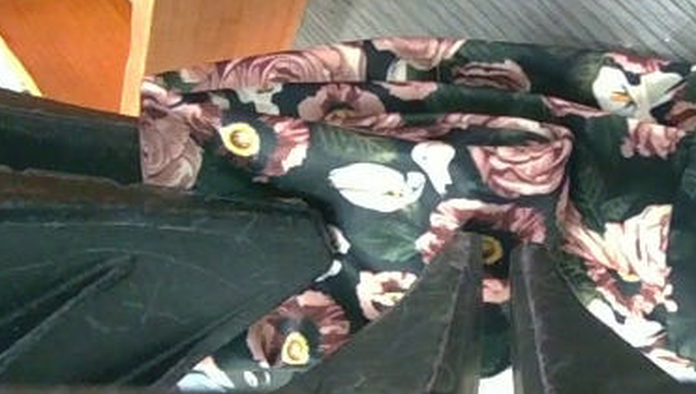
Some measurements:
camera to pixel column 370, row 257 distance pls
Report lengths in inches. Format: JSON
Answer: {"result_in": 6.0}
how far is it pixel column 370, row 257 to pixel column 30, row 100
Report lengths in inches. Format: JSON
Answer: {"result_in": 2.7}
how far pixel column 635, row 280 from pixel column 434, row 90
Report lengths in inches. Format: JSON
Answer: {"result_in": 2.1}
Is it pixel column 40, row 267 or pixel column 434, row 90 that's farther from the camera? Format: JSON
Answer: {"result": "pixel column 434, row 90"}
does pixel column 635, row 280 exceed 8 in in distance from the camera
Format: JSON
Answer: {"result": false}
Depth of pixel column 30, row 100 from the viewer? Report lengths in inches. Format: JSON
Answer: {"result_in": 6.3}
